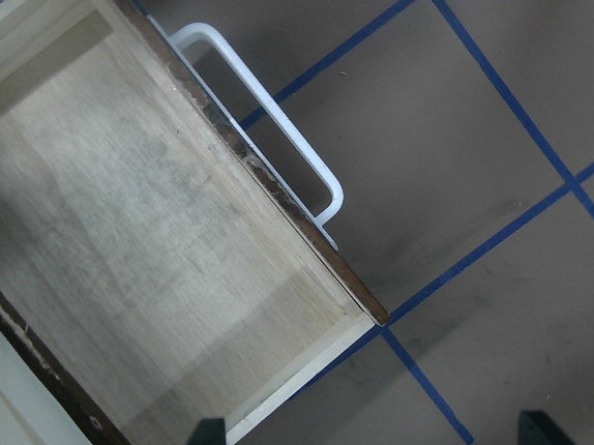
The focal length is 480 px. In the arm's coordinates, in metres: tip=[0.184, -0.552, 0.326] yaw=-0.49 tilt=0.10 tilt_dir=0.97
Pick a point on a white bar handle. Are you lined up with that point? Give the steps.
White bar handle: pixel (197, 31)
Spot straight below the gripper: (350, 333)
Gap right in the picture ≈ -0.100 m
Gap up in the picture ≈ 0.209 m
Picture right, in the arm's axes = (cos(yaw), sin(yaw)) = (cos(-0.49), sin(-0.49)) = (0.882, -0.471)
Picture up, in the arm's axes = (-sin(yaw), cos(yaw)) = (0.471, 0.882)
Move = gap right · picture right + gap up · picture up = -0.100 · (0.882, -0.471) + 0.209 · (0.471, 0.882) = (0.010, 0.231) m
Target = tip + move = (0.184, -0.552) + (0.010, 0.231) = (0.194, -0.321) m
Length of the move = √(0.010² + 0.231²) = 0.231 m
Lined up (within 0.02 m)? 0.231 ≥ 0.02, so no
